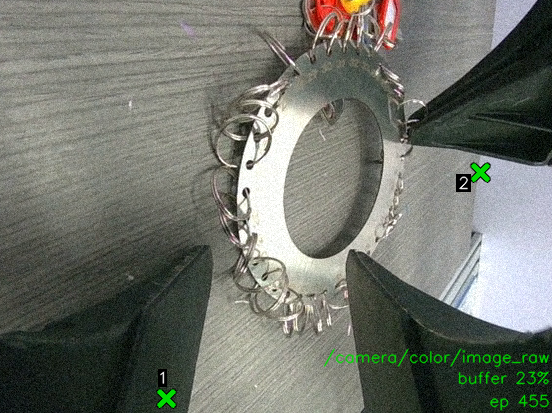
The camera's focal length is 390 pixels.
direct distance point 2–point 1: 583 millimetres.
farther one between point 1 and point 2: Point 2.
